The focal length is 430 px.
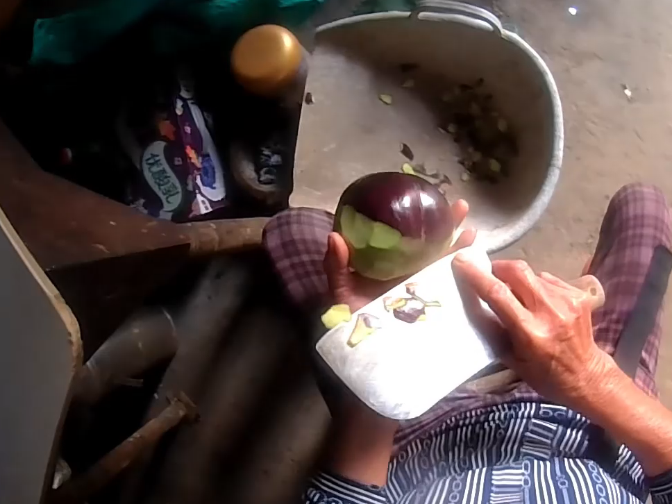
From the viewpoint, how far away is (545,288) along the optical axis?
0.278m

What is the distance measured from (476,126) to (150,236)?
24.63 inches

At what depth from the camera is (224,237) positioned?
0.565m

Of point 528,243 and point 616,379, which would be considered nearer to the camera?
point 616,379

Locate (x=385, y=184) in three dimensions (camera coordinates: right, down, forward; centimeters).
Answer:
(3.7, -5.2, 32.2)

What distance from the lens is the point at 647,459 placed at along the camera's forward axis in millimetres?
249

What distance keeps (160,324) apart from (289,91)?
0.611m

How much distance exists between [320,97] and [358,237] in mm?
485

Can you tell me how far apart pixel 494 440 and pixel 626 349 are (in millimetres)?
200

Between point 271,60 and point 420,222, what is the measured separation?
1.698ft

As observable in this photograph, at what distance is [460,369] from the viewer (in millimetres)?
272

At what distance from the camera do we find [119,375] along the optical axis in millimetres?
755

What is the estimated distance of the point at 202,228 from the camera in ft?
1.757

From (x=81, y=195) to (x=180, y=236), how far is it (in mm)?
126

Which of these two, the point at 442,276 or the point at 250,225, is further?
the point at 250,225

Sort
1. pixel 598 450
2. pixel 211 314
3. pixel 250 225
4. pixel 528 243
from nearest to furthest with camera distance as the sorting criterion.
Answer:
pixel 598 450 < pixel 250 225 < pixel 528 243 < pixel 211 314

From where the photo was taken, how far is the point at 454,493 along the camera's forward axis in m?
0.272

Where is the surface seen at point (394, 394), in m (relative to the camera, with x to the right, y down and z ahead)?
(0.037, 0.090, 0.256)

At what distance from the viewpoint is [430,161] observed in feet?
2.550

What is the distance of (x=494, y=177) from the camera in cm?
78.1

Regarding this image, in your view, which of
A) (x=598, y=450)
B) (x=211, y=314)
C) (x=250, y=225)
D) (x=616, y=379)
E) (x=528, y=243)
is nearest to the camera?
(x=616, y=379)

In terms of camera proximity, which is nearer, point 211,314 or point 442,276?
point 442,276

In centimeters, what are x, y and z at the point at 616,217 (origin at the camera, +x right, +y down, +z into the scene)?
(34.2, -5.7, 44.6)
